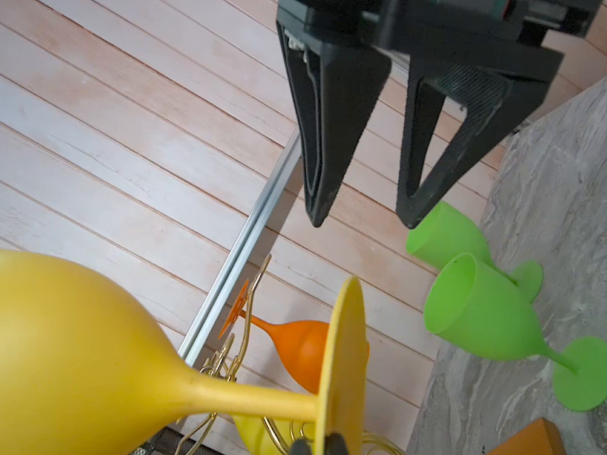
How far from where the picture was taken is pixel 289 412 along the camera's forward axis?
10.1 centimetres

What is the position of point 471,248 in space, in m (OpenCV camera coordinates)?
(0.212, 0.026, 0.503)

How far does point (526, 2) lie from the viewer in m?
0.110

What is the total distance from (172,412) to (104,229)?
0.609 m

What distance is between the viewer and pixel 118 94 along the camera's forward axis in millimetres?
696

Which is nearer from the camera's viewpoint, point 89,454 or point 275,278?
point 89,454

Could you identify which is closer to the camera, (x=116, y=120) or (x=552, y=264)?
(x=552, y=264)

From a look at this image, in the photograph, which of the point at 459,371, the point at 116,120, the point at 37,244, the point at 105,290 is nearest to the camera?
the point at 105,290

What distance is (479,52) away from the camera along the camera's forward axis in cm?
11.5

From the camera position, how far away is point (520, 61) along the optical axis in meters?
0.120

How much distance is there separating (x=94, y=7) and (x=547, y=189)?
2.607ft

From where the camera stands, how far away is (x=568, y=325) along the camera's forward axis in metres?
0.443

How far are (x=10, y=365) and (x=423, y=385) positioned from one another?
2.228 feet

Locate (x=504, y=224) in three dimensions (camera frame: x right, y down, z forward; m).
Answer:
(0.333, -0.005, 0.659)

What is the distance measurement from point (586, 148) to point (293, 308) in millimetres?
486

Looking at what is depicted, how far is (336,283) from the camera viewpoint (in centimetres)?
69.9

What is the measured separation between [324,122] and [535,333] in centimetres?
33.8

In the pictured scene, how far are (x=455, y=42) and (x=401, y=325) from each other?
25.11 inches

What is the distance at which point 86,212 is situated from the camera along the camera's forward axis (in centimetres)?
65.3

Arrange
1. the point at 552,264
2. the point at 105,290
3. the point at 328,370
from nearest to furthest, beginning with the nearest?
the point at 328,370, the point at 105,290, the point at 552,264

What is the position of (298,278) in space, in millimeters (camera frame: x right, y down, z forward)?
(-7, 80, 691)

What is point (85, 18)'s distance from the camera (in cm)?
70.8

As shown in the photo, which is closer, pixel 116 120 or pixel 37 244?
pixel 37 244
